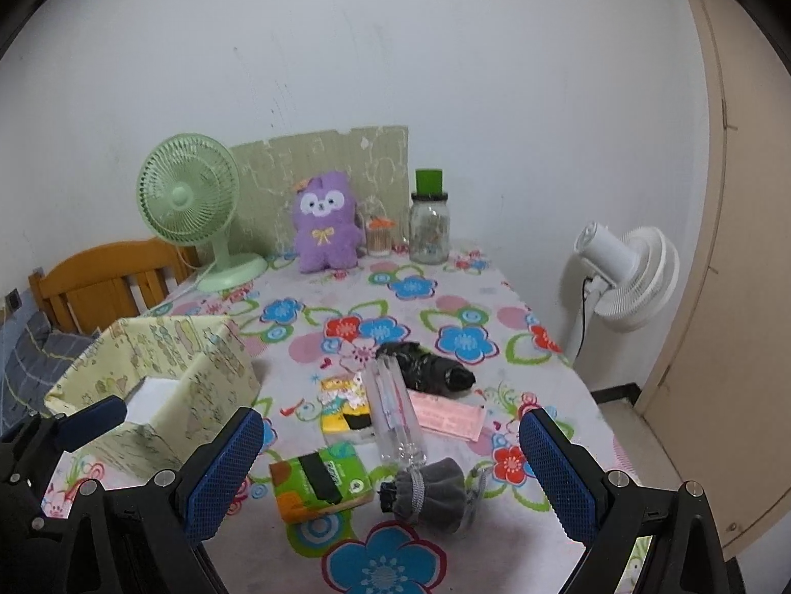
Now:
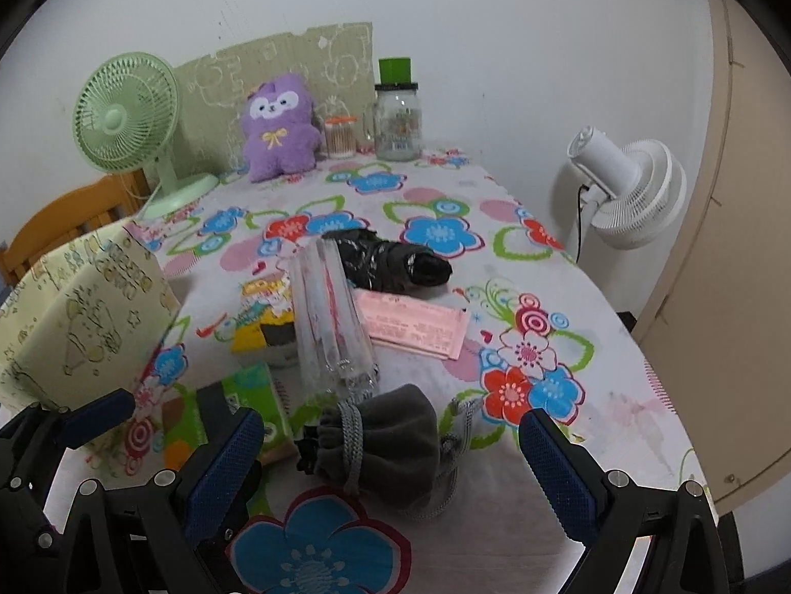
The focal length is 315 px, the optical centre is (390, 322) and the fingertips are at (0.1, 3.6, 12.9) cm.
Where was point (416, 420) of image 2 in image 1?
[453, 479]
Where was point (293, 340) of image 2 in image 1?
[369, 426]
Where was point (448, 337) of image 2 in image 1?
[471, 426]
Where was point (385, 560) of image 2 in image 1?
[430, 564]
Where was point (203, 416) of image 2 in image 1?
[308, 475]
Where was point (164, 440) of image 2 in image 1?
[275, 492]
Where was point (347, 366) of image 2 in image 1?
[412, 447]
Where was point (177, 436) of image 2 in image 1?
[286, 489]
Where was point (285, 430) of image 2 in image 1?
[369, 485]
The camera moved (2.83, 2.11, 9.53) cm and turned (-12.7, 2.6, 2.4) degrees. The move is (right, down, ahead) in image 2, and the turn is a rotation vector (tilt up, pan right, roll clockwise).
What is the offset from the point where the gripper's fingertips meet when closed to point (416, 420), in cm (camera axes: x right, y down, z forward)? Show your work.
In image 1: (453, 479)
Lens distortion: too large to triangulate
Depth ≈ 12.8 cm
Right of the camera ≈ 1.1 cm
Down from the camera ≈ 4.2 cm
From the fingertips = (right, down, depth) - fingertips = (1.1, 4.2, 12.8) - (0.1, 3.6, 12.9) = (1.0, 0.6, -0.1) cm
Between the fingers? yes
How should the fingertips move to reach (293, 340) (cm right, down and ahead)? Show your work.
In image 1: (369, 426)
Lens distortion: small
Corrected for the turn = (369, 426) rotated by (12.7, -2.6, -2.4) degrees = (359, 354)
Disparity in x = 359 - 293 = 66 px
Pixels from centre = 359 - 390 = -31 px
Depth = (focal length * move right - pixels from centre * move ahead) / disparity = (315 * 2.83 - (-31) * 9.53) / 66 = (891.45 - (-295.43)) / 66 = 1186.88 / 66 = 18.0 cm
Right of the camera ≈ -5.7 cm
Down from the camera ≈ 1.1 cm
From the fingertips = (right, down, depth) - fingertips = (-5.7, 1.1, 18.0) - (0.1, 3.6, 12.9) = (-5.8, -2.5, 5.1) cm
Between the fingers? no
